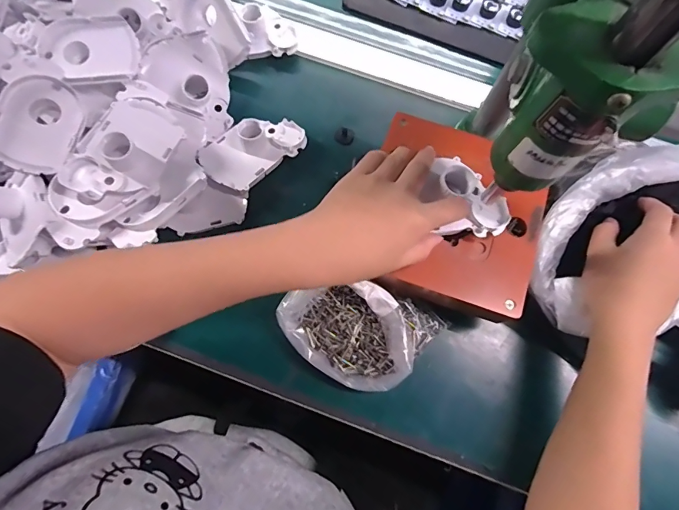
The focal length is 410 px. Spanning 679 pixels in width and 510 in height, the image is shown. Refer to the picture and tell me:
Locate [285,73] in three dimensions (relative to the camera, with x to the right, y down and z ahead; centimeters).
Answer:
(-6.2, -21.0, 47.1)

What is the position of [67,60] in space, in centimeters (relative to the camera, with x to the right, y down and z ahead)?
(-26.1, -18.8, 39.7)

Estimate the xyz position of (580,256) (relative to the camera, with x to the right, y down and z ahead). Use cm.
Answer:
(20.9, 0.1, 35.2)

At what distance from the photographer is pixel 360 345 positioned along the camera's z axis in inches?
14.96

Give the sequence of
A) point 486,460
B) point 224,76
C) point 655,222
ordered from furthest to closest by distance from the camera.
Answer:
point 224,76 > point 486,460 > point 655,222

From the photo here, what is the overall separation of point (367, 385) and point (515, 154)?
9.14 inches

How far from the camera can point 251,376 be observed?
382mm

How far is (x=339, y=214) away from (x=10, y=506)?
0.774 feet

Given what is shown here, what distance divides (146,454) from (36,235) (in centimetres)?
20.5

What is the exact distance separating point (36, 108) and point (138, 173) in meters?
0.120

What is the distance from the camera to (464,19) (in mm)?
475

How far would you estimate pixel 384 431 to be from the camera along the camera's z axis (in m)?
0.374

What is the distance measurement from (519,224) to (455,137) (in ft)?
0.319

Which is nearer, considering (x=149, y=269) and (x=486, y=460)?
(x=149, y=269)

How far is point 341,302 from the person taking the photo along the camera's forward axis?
15.33 inches

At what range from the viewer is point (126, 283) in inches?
10.81

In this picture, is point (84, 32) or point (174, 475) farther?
point (84, 32)

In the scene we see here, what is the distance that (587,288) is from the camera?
33.8cm

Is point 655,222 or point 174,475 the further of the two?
point 655,222

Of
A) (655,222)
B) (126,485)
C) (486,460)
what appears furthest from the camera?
(486,460)

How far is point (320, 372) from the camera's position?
1.207ft

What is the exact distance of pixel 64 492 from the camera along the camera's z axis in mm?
245

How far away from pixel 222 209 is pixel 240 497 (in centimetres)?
25.0
